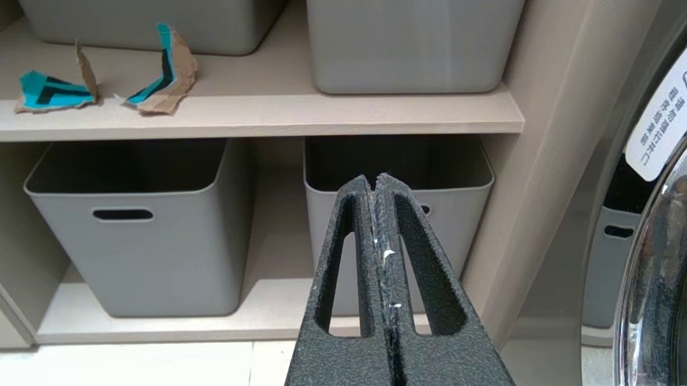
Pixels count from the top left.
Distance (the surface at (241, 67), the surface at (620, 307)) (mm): 511
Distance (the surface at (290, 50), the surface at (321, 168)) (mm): 201
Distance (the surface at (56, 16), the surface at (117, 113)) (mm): 220
